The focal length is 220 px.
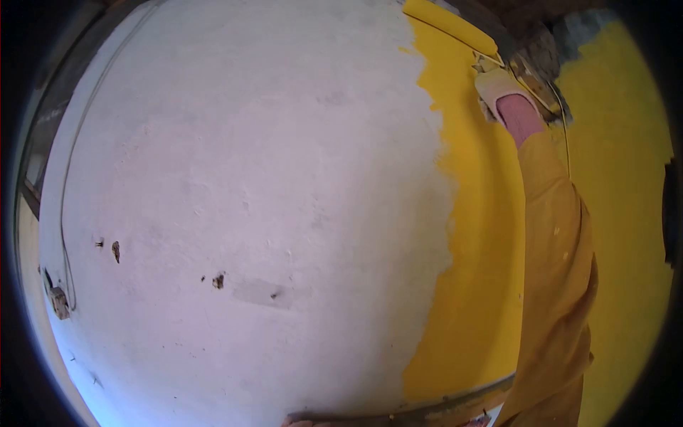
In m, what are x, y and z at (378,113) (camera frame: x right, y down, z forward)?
(0.045, -0.139, 0.282)

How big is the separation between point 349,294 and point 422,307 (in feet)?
0.351

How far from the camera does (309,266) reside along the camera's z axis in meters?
0.246

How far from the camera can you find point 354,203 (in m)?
0.263

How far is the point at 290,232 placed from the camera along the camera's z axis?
244mm

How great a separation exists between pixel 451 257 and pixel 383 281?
0.107m

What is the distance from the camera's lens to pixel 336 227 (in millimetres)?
255

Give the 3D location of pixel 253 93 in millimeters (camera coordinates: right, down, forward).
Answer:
(-124, -161, 244)

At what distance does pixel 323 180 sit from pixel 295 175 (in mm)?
35

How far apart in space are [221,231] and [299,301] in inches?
4.84

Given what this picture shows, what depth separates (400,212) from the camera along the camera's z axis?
27.5cm

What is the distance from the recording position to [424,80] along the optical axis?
306mm

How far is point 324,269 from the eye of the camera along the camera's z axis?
24.9 cm

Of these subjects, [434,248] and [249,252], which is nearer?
[249,252]

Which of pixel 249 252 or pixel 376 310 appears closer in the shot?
pixel 249 252

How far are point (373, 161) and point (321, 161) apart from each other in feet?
0.215

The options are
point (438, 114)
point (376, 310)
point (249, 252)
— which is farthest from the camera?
point (438, 114)

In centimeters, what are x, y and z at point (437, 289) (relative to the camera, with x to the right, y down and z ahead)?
(12.9, 10.6, 27.4)

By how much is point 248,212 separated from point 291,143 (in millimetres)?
96

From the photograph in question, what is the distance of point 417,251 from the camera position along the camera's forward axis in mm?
274

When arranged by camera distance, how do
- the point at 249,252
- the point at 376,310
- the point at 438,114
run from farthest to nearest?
the point at 438,114 → the point at 376,310 → the point at 249,252

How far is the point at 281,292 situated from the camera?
0.773 feet
